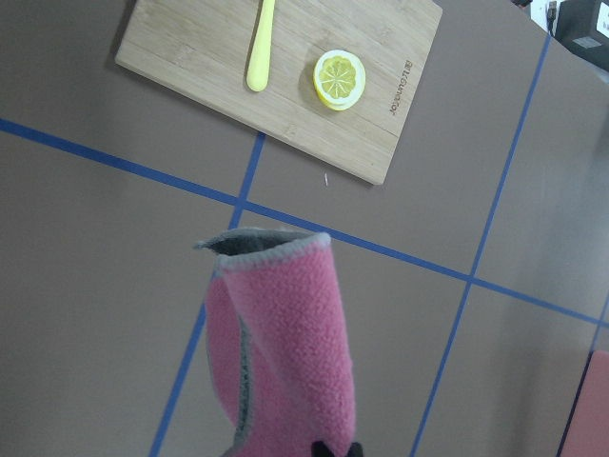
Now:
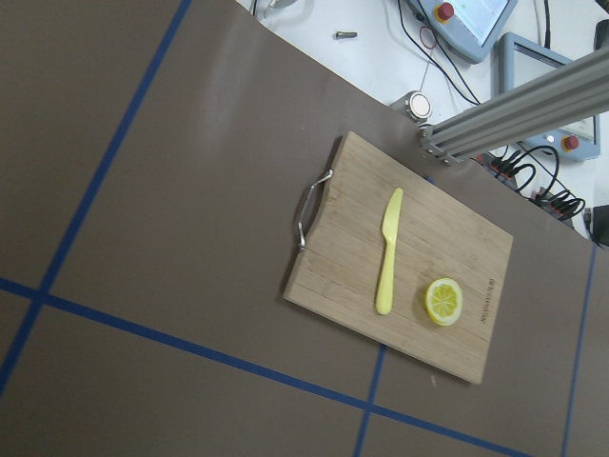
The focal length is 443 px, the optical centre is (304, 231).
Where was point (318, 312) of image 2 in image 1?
[164, 82]
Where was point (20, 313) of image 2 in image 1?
out of view
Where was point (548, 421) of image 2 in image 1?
[463, 230]
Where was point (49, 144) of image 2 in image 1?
out of view
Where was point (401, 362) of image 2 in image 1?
[284, 155]
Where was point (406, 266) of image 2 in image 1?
[291, 32]
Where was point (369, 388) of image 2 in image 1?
[243, 183]
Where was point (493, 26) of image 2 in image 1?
out of view
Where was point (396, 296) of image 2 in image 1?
[275, 71]
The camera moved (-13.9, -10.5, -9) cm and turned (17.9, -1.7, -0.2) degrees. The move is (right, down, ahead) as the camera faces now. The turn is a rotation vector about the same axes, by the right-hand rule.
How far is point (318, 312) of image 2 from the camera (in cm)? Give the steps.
In image 1: (164, 82)
Lens distortion: small
Without the rotation = (164, 82) rotated by (-17.9, 1.7, 0.2) degrees = (186, 226)
Parallax in x = 186 - 318 = -132 px
Pixels from centre = 186 - 304 = -118 px
Depth = (focal length * move right - pixels from centre * move ahead) / parallax = (443 * (-13.9) - (-118) * (-9)) / (-132) = (-6157.7 - 1062) / (-132) = -7219.7 / (-132) = 54.7 cm
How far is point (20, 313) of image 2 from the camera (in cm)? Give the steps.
In image 1: out of view, so can't triangulate
Depth ~ 42.2 cm
